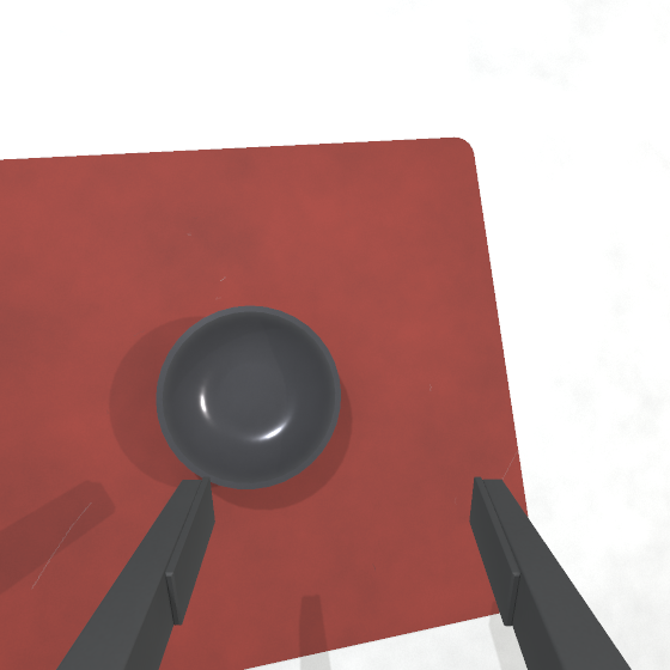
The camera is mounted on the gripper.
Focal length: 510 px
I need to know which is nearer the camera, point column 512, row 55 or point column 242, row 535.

point column 242, row 535

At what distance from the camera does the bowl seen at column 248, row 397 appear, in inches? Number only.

10.9

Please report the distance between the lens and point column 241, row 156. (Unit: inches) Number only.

11.5

